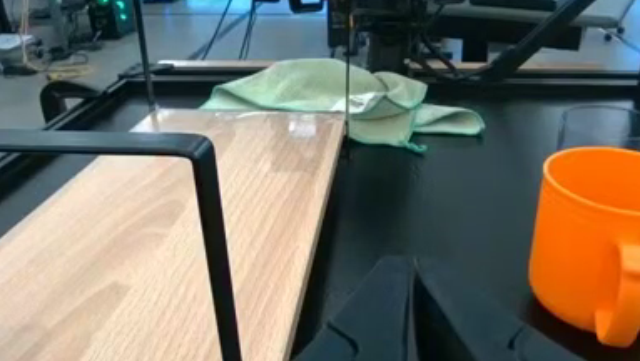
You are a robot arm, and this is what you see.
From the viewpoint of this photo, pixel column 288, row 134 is 50.6 cm away.
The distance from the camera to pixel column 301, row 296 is 30.3 cm.
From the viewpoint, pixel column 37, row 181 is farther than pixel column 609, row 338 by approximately 24.3 cm.
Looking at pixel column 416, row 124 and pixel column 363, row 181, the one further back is pixel column 416, row 124.
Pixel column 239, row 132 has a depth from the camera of 51.3 cm.
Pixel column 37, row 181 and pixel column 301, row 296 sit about 33.8 cm from each other.
